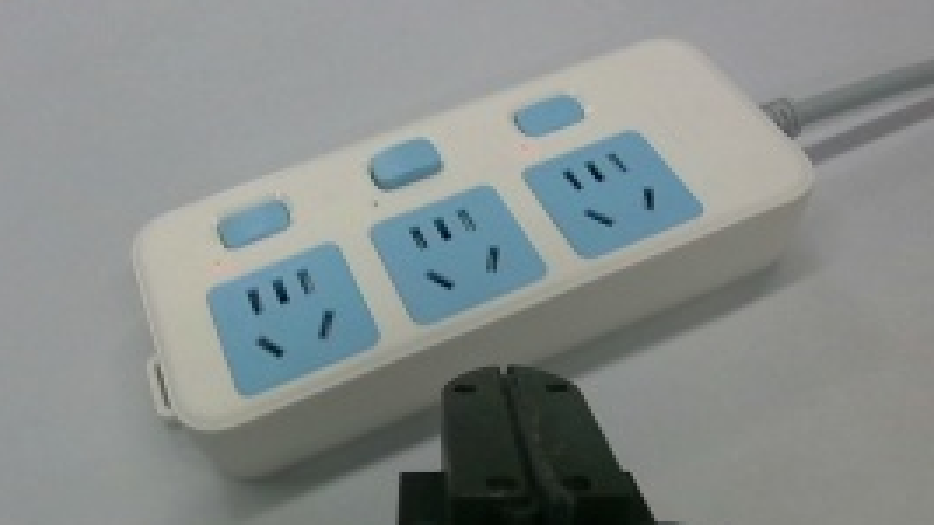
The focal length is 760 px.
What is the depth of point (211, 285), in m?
0.18
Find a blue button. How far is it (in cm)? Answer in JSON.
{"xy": [404, 162], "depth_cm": 19.7}
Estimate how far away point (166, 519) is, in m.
0.18
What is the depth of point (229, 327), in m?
0.18
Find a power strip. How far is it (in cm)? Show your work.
Position in the image: (456, 246)
Edge pixels: (153, 370), (764, 116)
Size in the image = √((764 − 153)² + (370 − 116)²) = 662 px
True size ≈ 16.7 cm
Depth = focal length × true size / size in the image = 760 × 16.7 / 662 = 19.2 cm
